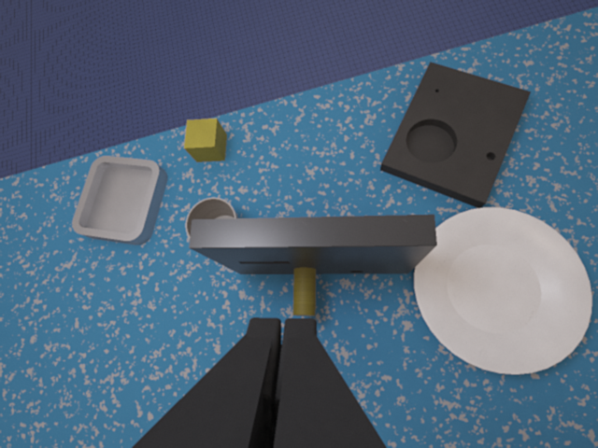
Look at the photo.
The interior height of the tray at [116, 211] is 1.2 cm.
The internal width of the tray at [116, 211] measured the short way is 6.8 cm.
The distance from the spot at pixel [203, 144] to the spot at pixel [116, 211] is 12.4 cm.
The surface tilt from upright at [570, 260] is 64 degrees.
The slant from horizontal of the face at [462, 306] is 0 degrees.
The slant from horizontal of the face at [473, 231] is 28 degrees.
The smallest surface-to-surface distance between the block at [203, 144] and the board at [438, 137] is 17.0 cm.
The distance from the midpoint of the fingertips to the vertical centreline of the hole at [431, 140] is 21.4 cm.
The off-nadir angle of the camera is 18 degrees.
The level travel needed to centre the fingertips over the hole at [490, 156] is 22.9 cm.
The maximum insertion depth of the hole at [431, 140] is 1.2 cm.
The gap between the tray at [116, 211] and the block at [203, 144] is 3.6 cm.
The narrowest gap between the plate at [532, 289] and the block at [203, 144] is 22.7 cm.
